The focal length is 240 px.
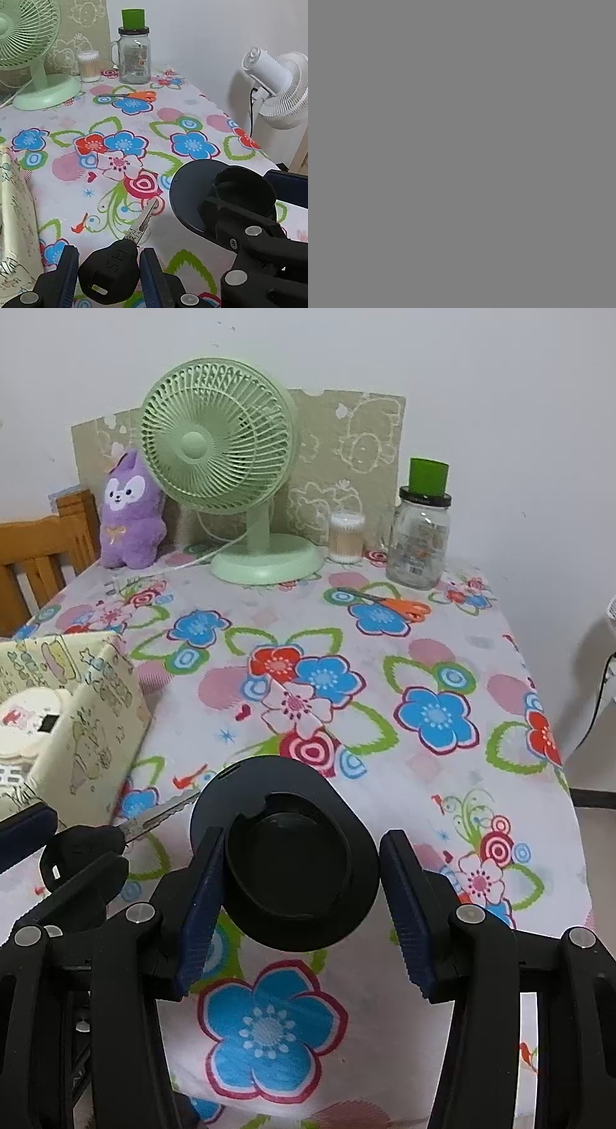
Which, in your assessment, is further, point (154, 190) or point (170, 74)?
point (170, 74)

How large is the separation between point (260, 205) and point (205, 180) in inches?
1.52

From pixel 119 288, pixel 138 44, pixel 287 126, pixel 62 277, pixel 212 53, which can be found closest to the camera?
pixel 62 277

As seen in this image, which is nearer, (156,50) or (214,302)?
(214,302)

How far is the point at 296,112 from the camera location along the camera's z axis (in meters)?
0.640

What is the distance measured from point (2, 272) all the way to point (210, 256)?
207mm

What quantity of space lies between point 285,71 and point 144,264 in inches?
30.84

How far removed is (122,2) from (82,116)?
36.7 centimetres

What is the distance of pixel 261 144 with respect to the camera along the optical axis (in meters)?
1.181

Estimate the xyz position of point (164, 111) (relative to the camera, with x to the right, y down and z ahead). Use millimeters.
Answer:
(22, -85, 477)

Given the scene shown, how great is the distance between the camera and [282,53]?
846 mm

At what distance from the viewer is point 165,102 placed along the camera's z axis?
505 mm

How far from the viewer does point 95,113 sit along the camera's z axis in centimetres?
46.4

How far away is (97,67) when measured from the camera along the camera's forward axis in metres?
0.584

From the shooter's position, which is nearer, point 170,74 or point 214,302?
point 214,302

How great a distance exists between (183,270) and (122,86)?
0.452 metres

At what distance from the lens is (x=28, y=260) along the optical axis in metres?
0.158

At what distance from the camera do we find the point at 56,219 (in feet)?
0.875

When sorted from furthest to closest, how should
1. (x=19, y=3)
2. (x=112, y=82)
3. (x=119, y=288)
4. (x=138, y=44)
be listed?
(x=112, y=82) → (x=138, y=44) → (x=19, y=3) → (x=119, y=288)

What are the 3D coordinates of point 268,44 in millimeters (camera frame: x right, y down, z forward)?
(461, -436, 800)

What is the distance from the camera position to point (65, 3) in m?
0.510

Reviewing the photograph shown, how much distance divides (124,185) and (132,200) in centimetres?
2.6

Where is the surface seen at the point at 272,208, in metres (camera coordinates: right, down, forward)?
(0.073, 0.030, 0.132)
